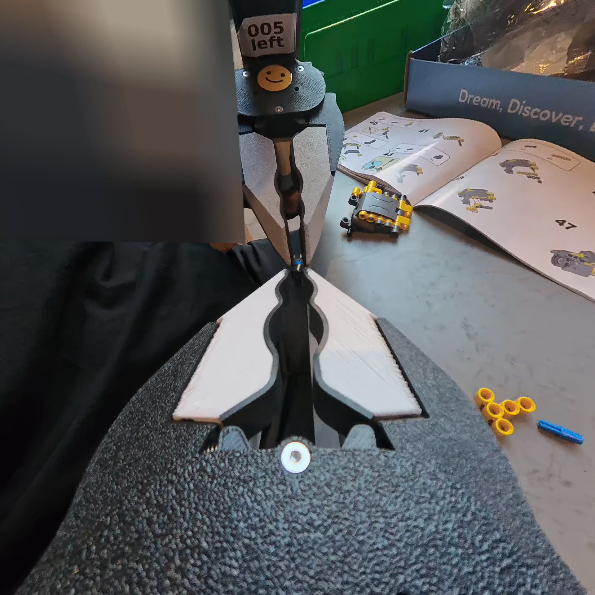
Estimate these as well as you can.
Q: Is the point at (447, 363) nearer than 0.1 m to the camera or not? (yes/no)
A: No.
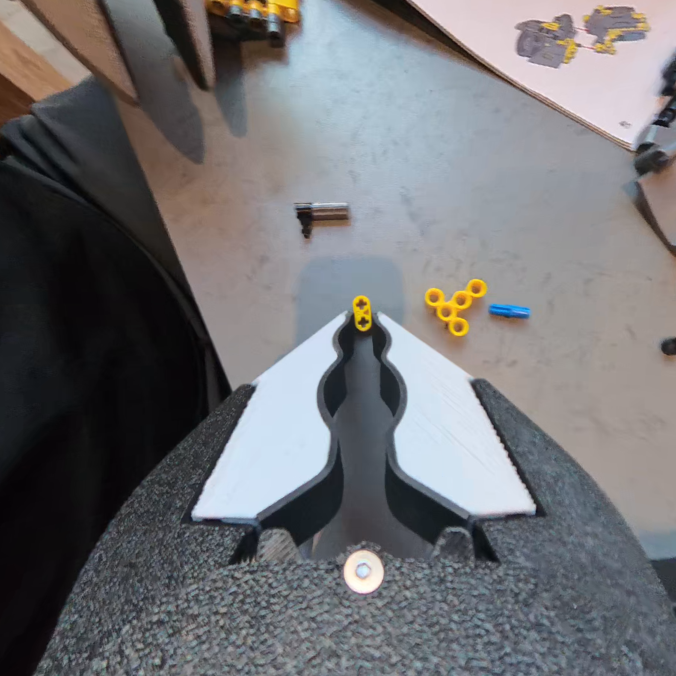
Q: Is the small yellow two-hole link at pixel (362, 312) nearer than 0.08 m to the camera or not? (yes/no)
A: No.
